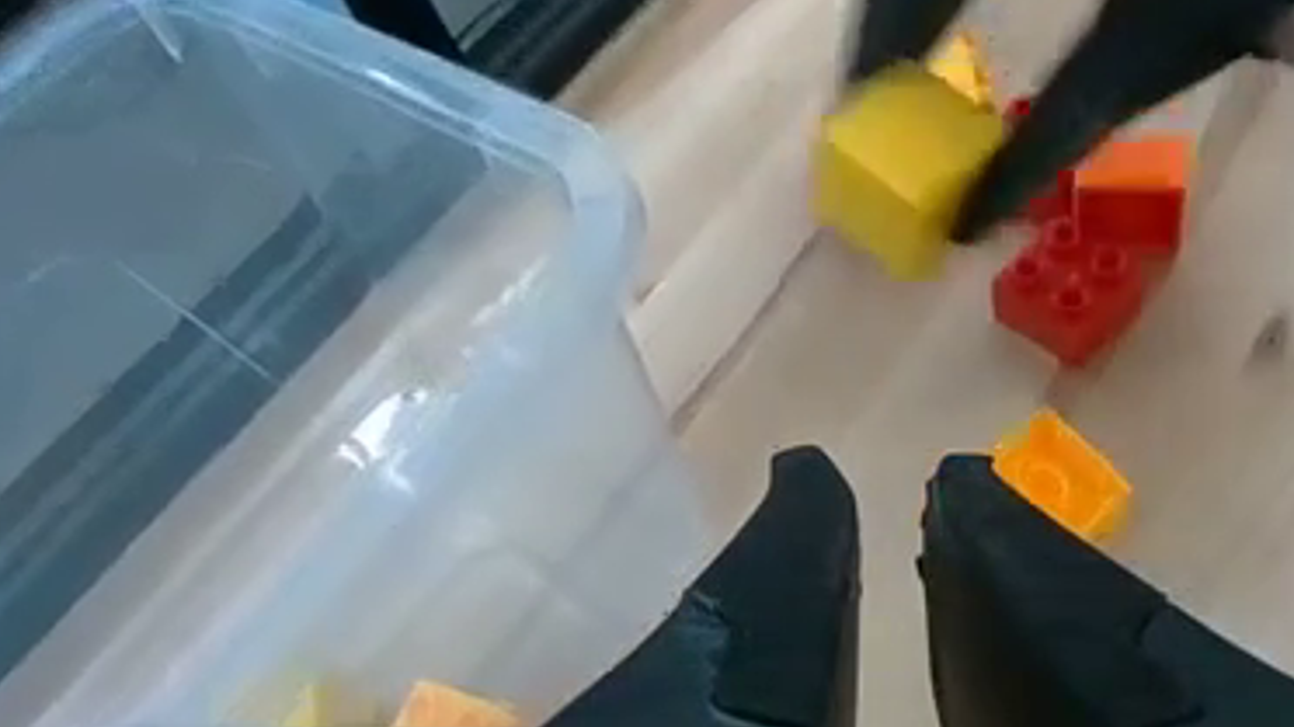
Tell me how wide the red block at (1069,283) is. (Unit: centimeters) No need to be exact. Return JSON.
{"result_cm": 4}
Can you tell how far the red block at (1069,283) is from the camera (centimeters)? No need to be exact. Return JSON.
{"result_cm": 32}
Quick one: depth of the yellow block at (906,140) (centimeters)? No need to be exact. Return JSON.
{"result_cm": 23}
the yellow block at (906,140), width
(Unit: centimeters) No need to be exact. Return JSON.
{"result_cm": 3}
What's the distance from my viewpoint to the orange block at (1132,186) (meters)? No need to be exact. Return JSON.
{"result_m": 0.32}
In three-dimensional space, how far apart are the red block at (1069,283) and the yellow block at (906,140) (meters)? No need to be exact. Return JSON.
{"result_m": 0.11}
